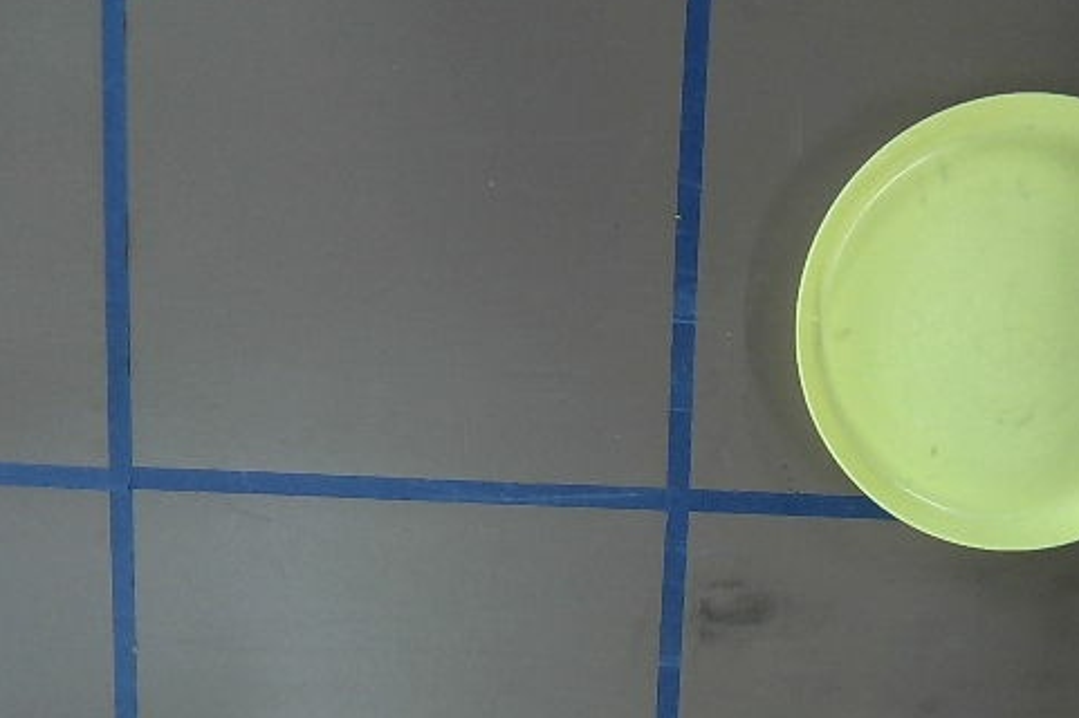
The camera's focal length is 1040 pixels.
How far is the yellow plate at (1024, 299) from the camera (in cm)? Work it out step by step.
Actual size: about 18.5 cm
Edge pixels: (1021, 95), (1021, 548)
Size in the image = 548 - 95 = 453 px
Distance from the camera = focal length * actual size / size in the image = 1040 * 18.5 / 453 = 42.5 cm
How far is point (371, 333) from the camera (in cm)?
44.6
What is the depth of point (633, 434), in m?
0.451
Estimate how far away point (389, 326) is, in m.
0.446
